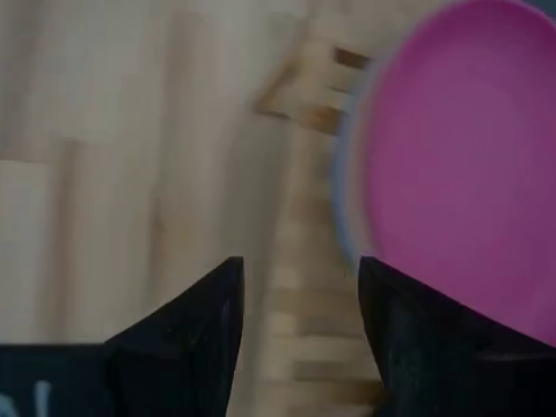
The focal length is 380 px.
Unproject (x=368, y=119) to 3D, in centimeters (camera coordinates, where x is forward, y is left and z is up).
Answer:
(16.9, -4.1, 4.0)

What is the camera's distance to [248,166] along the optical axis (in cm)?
38.2

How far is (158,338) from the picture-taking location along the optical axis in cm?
6.0

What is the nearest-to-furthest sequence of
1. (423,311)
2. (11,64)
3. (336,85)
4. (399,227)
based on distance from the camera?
1. (423,311)
2. (399,227)
3. (336,85)
4. (11,64)

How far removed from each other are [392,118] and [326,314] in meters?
0.119

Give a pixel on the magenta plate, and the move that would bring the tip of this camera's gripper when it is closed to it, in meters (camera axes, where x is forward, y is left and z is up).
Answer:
(491, 174), offset (0.093, -0.106, 0.039)

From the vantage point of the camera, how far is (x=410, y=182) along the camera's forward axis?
0.178m

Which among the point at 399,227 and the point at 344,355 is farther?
the point at 344,355

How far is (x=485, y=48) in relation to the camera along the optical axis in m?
0.195

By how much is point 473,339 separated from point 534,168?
0.196 m

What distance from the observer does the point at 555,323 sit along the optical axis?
20.3 cm

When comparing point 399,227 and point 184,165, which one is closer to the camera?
point 399,227

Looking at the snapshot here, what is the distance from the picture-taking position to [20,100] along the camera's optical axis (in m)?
0.323

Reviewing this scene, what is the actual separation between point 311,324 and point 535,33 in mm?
205

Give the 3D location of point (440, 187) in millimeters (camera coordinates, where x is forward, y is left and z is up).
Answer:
(187, -81, 11)

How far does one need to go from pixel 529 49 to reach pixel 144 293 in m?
0.346

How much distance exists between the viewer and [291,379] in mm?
218

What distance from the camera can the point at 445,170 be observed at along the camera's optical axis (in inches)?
7.45
